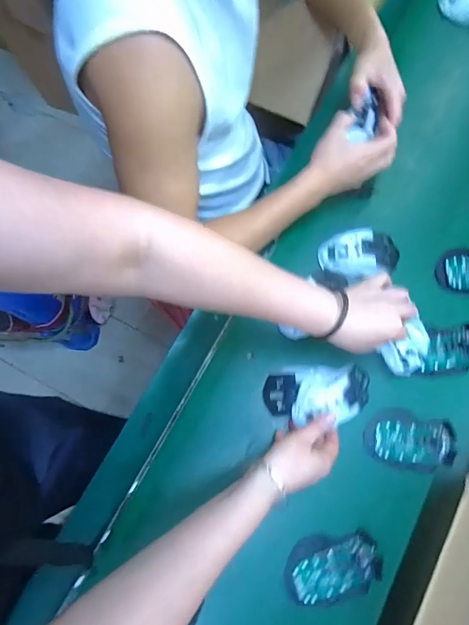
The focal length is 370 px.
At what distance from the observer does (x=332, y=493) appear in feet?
1.50

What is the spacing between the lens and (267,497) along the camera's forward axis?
35.2 centimetres

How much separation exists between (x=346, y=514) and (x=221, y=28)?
23.32 inches

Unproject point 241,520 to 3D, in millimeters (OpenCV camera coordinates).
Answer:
(8, 194, 339)

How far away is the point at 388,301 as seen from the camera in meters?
0.41

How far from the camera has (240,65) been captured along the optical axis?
1.685 feet

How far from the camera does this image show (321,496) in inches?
18.03

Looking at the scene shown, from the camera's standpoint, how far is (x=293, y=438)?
405 millimetres

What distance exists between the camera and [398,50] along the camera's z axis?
2.479 feet

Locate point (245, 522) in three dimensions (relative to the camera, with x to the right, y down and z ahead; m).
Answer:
(0.012, 0.196, 0.338)

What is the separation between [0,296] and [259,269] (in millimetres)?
1009

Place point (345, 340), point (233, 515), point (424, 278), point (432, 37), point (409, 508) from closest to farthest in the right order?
1. point (233, 515)
2. point (345, 340)
3. point (409, 508)
4. point (424, 278)
5. point (432, 37)

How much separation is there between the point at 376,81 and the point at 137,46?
334 mm

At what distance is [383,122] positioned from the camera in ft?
1.64

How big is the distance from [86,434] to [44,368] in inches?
28.26

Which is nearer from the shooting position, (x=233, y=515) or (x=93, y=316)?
(x=233, y=515)

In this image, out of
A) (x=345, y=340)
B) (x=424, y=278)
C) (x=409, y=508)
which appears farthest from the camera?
(x=424, y=278)

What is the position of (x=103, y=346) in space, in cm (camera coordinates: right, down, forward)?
(-43.6, 12.1, 132.0)

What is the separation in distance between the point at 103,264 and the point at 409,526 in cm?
46.8

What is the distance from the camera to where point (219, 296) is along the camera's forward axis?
323mm

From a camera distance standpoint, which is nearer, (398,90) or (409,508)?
(409,508)

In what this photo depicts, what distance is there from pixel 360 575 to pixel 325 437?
0.546 feet

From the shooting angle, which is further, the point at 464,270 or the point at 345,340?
the point at 464,270
